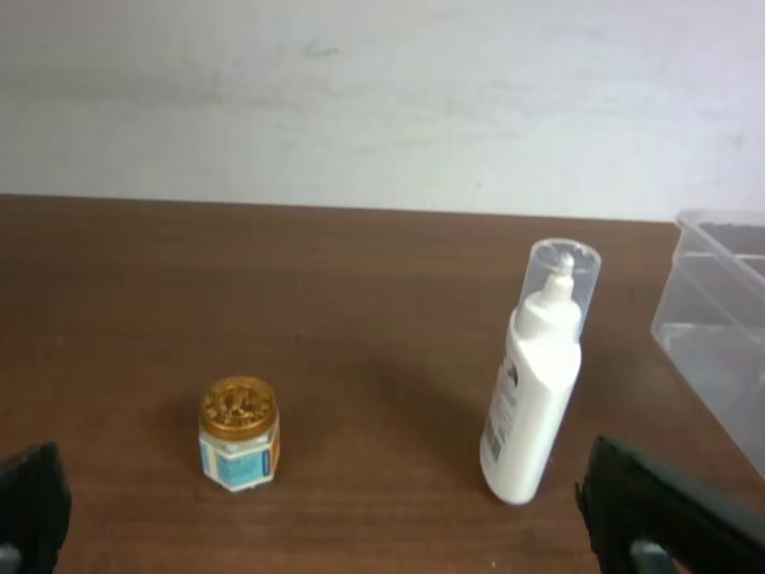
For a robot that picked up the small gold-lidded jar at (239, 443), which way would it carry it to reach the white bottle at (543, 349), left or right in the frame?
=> right
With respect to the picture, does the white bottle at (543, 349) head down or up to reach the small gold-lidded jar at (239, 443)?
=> down
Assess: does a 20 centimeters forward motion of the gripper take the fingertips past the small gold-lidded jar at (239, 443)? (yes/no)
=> Yes.
